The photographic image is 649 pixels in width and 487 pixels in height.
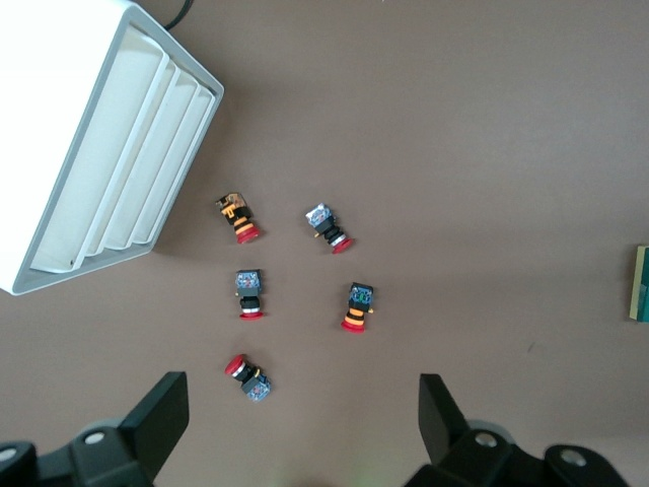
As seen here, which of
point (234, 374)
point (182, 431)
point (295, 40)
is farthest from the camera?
point (234, 374)

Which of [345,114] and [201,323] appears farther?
[201,323]

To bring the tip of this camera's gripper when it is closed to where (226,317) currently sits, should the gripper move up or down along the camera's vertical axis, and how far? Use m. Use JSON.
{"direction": "down", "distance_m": 0.053}

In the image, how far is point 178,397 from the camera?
0.145 metres

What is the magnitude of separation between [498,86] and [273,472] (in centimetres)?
74.5

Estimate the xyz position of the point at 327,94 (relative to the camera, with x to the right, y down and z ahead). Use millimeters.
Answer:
(-1, -236, 605)

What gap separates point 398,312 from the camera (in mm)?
651

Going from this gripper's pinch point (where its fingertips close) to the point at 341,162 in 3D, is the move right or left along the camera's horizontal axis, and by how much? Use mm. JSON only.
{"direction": "right", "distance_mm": 32}

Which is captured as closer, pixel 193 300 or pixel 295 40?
pixel 295 40

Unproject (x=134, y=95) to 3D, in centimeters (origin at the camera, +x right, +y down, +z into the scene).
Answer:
(-20.0, -15.7, 40.3)

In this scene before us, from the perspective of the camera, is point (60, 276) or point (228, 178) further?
point (228, 178)

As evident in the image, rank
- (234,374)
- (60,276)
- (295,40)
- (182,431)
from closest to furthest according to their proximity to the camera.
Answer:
(182,431), (60,276), (295,40), (234,374)

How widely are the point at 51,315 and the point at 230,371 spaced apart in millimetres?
322

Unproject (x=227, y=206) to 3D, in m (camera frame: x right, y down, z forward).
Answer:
(-0.152, -0.063, 0.597)

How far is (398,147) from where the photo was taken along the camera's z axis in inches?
24.19

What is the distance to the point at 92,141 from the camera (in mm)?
375

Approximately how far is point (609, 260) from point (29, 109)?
0.790 m

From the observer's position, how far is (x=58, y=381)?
2.209 ft

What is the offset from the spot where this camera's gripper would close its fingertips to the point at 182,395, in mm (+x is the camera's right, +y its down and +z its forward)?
(-44, -7, -18)

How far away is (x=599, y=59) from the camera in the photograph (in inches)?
23.37

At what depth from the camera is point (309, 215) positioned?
604 mm

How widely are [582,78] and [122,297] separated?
81.2 centimetres

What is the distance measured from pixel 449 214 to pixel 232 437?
53.2 cm

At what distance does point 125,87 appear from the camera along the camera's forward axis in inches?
15.05

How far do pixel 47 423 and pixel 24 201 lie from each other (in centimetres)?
53.6

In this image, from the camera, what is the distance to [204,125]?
0.597 m

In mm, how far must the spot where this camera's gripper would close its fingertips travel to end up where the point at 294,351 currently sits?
512
